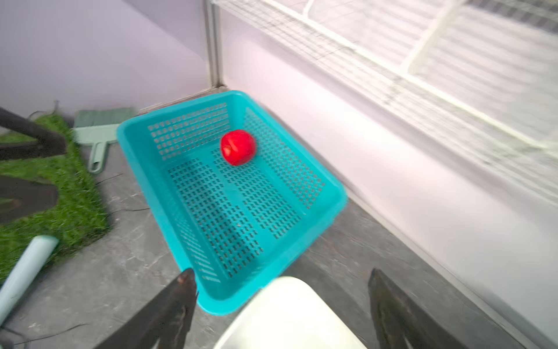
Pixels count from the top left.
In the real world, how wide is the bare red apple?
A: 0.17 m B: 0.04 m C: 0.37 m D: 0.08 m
D
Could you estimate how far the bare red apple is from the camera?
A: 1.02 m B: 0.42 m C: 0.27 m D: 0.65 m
B
